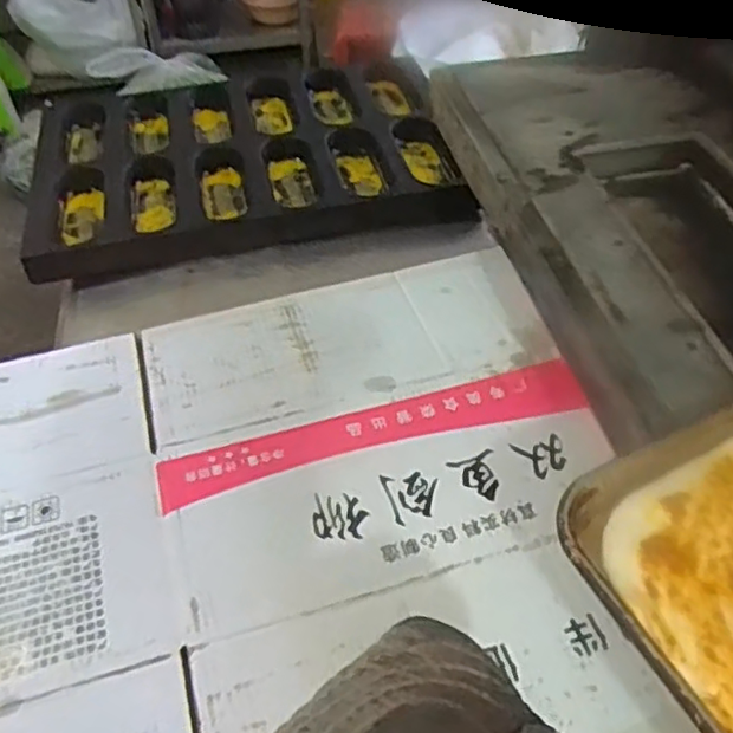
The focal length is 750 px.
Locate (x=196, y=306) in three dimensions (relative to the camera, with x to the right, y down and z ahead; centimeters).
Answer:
(-20.9, -7.3, 91.9)

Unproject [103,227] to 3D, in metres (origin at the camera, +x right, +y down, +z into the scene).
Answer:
(-0.347, -0.183, 0.986)

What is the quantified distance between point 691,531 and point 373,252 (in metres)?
0.630

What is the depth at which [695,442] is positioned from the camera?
44.6 centimetres

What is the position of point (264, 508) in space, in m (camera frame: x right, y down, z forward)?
(-0.083, 0.116, 0.608)

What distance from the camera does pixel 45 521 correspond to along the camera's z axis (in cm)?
60.8

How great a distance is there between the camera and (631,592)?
1.281 ft

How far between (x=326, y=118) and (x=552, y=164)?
1.931ft

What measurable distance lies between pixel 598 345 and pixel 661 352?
0.140ft

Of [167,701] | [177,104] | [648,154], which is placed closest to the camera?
[167,701]

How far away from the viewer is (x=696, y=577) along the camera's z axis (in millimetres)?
392

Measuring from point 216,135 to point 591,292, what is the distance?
0.824m

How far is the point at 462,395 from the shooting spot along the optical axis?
2.240 feet

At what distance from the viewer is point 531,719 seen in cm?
32.4

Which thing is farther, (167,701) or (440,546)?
(440,546)

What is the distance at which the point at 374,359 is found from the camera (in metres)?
0.717

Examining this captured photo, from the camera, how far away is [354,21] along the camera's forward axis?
1.781 metres

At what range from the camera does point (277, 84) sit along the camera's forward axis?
4.009ft

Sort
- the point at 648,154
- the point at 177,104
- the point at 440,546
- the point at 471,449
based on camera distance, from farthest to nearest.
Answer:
the point at 177,104, the point at 648,154, the point at 471,449, the point at 440,546

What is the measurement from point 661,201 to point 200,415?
1.593 feet

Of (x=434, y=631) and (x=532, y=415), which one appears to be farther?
(x=532, y=415)

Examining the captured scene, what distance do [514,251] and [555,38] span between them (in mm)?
995

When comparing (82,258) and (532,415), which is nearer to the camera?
(532,415)
